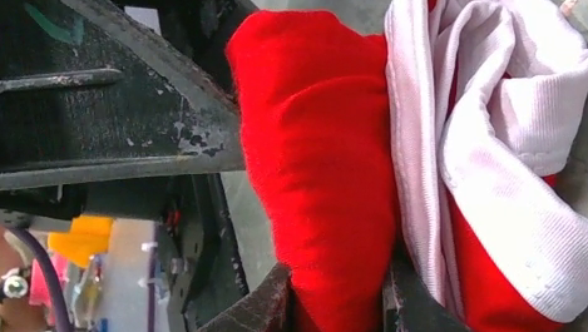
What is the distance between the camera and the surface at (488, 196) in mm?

99 mm

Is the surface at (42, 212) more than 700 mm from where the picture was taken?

No

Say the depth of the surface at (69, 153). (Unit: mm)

145 mm

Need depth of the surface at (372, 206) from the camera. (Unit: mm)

111 mm

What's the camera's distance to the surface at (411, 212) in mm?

112 mm

